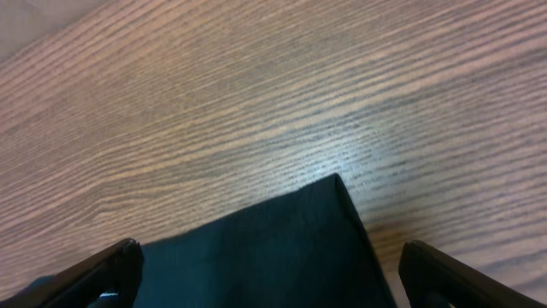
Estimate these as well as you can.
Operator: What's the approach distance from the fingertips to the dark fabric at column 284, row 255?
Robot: approximately 40 millimetres
